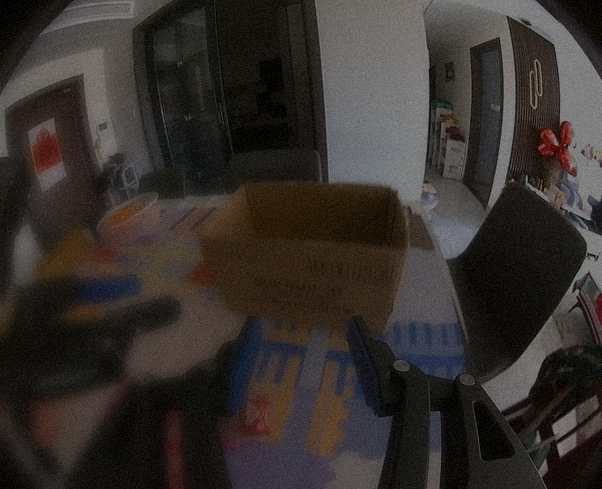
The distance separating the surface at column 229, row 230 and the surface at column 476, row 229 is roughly 2.31 metres.
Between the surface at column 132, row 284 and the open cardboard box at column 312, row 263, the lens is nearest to the surface at column 132, row 284.
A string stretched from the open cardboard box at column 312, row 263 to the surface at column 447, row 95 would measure 4.48 metres.
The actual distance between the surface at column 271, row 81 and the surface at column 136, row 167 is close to 2.50 metres.
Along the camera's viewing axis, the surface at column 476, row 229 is 1.79 metres out.
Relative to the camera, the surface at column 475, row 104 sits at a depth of 1.97 metres.
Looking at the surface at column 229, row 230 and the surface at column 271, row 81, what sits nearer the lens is the surface at column 229, row 230.
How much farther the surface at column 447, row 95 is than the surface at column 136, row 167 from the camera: 1.00 metres.
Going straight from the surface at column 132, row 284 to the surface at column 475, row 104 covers 3.74 metres.
